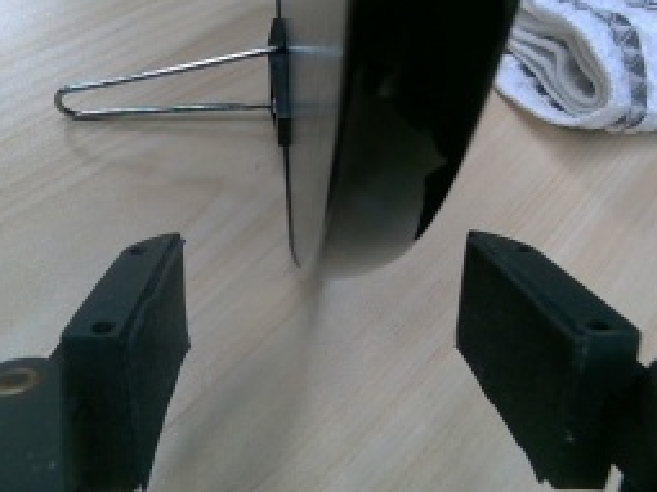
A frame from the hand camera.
Query: If you measured straight from the cloth at <627, 52> to the spot at <635, 142> with a ruler, what would you get? [cm]
Result: 3.8
Query: The spot at <488, 416> or the spot at <635, 142>, farther from camera?
Result: spot at <635, 142>
Query: how about the cloth at <627, 52>, is it farther than 43cm from the camera
Result: No.
Query: Give me the range from the camera to the spot at <341, 282>. [cm]
Result: 17.2
Query: Which one is more distant from the lens: the spot at <163, 171> or the spot at <189, 410>?
Result: spot at <163, 171>
Query: Quick one: the spot at <552, 117> nearer the lens than the spot at <76, 292>?
Result: No.
